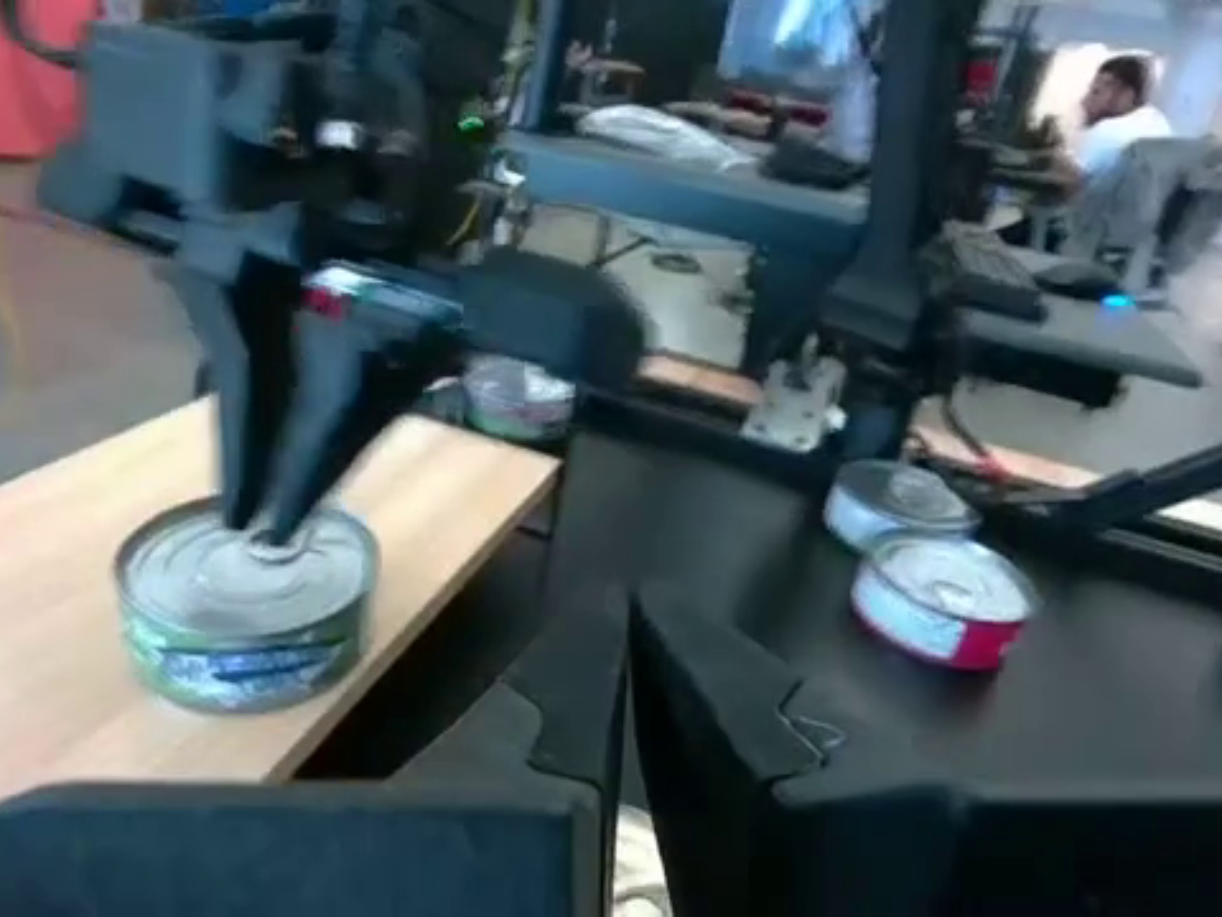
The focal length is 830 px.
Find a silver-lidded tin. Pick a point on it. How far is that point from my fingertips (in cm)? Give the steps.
Where the fingertips would meet: pixel (628, 610), depth ≈ 11.0 cm
Silver-lidded tin: pixel (243, 612), depth ≈ 27.3 cm
Ahead = object depth − fingertip depth = 27.3 − 11.0 = 16.3 cm
Right of the fingertips ≈ -11.3 cm
Down from the fingertips ≈ 2.9 cm
Total distance = √(ahead² + right² + down²) = √(16.3² + (-11.3)² + 2.9²) = 20.0 cm
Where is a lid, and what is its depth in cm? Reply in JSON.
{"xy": [948, 574], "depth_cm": 44.1}
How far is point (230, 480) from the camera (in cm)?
23.9
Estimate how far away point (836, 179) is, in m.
0.946
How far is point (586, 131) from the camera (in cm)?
103.9
